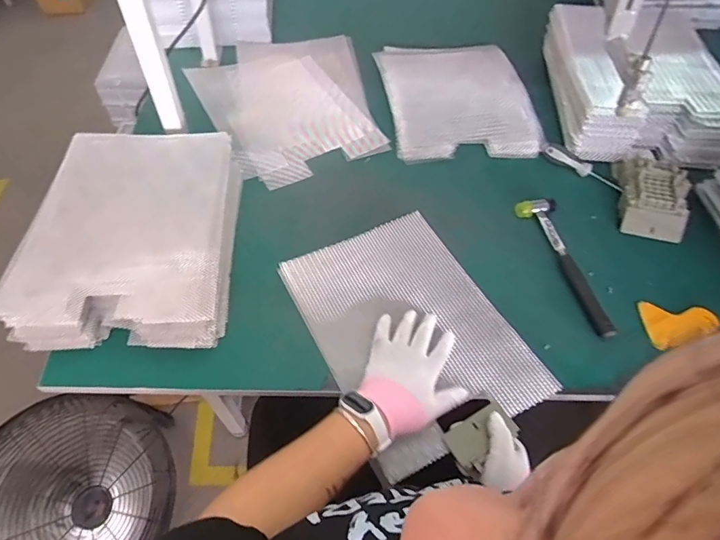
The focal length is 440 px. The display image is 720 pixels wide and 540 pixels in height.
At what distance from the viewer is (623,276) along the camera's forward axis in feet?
2.264

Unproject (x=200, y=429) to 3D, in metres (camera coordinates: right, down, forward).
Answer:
(-0.442, 0.440, 1.178)

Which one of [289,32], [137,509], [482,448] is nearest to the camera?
[482,448]

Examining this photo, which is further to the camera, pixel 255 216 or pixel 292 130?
pixel 292 130

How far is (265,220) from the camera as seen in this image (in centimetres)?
71.7

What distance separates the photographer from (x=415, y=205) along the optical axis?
74.7 centimetres

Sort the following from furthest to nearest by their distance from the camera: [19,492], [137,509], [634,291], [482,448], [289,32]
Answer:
[289,32] → [137,509] → [19,492] → [634,291] → [482,448]

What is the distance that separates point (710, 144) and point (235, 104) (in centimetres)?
82.0

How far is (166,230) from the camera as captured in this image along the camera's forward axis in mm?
594

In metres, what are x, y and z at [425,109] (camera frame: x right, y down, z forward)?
(0.122, -0.307, 0.863)

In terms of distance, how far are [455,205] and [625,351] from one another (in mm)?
318

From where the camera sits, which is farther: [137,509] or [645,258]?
[137,509]

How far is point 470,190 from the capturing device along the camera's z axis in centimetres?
78.0

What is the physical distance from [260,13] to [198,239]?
62.5 centimetres

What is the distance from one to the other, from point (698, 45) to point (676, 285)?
1.627ft

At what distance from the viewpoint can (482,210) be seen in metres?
0.756

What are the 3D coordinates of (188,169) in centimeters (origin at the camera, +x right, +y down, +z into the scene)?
(-25.5, -15.0, 63.3)

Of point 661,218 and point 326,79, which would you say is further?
point 326,79

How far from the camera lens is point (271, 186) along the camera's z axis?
75.2cm

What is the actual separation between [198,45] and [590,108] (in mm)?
802

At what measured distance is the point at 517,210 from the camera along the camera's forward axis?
75.7 centimetres

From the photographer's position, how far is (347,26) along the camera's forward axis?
1.366m

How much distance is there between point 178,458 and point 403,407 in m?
0.865
